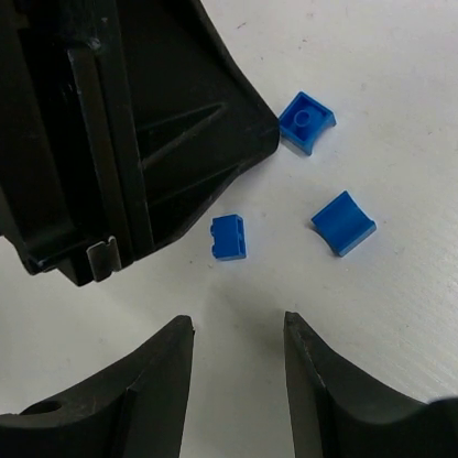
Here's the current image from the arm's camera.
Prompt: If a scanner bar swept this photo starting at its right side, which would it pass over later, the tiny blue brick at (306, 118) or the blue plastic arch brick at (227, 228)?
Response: the blue plastic arch brick

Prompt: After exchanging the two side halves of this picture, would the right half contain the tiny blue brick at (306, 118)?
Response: no

